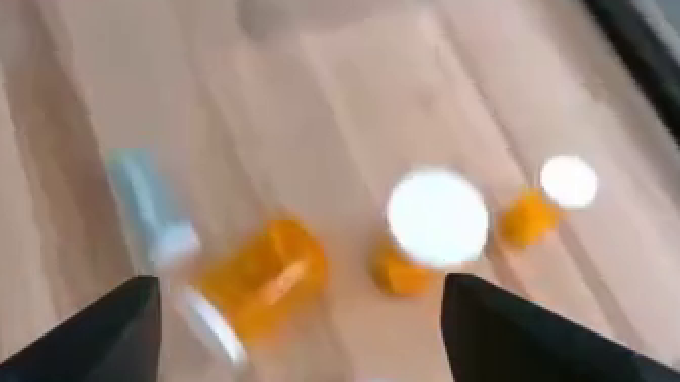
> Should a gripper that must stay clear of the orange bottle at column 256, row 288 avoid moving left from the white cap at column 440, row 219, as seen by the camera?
yes
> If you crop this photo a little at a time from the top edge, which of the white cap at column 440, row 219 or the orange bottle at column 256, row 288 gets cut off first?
the white cap
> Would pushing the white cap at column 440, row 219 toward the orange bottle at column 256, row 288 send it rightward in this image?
no
